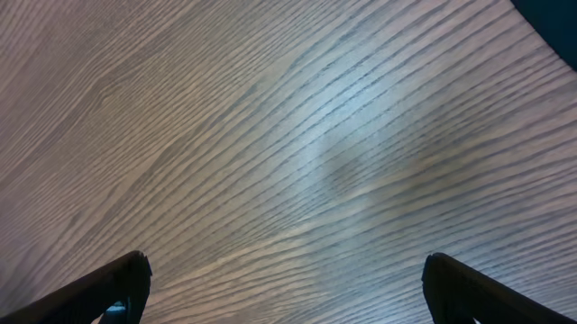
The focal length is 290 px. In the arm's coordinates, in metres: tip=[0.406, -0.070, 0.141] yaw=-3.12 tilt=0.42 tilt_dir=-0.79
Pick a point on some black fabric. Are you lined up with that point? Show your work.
Black fabric: at (550, 14)
Going straight down, the gripper lands at: (340, 181)
Error right in the picture ≈ 0.125 m
Error up in the picture ≈ 0.114 m
Picture right, in the arm's axes = (cos(yaw), sin(yaw)) = (cos(-3.12), sin(-3.12)) = (-1.000, -0.022)
Picture up, in the arm's axes = (-sin(yaw), cos(yaw)) = (0.022, -1.000)
Move = error right · picture right + error up · picture up = 0.125 · (-1.000, -0.022) + 0.114 · (0.022, -1.000) = (-0.122, -0.117) m
Target = tip + move = (0.406, -0.070) + (-0.122, -0.117) = (0.284, -0.187) m
Distance to move = √((-0.122)² + (-0.117)²) = 0.169 m
Lined up (within 0.02 m)? 0.169 ≥ 0.02, so no
